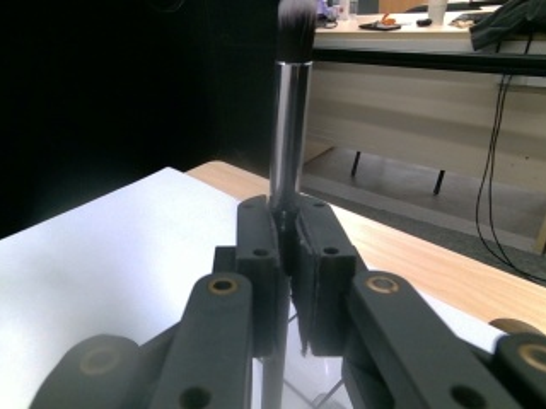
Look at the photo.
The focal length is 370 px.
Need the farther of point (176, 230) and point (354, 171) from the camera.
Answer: Point (354, 171), by depth.
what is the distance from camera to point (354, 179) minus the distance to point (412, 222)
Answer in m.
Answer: Around 0.36 metres, I think.
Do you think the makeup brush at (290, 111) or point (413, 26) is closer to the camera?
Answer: Going with the makeup brush at (290, 111).
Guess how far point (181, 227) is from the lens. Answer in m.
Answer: Somewhere near 0.48 metres.
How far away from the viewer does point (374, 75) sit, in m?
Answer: 1.48 metres or so.
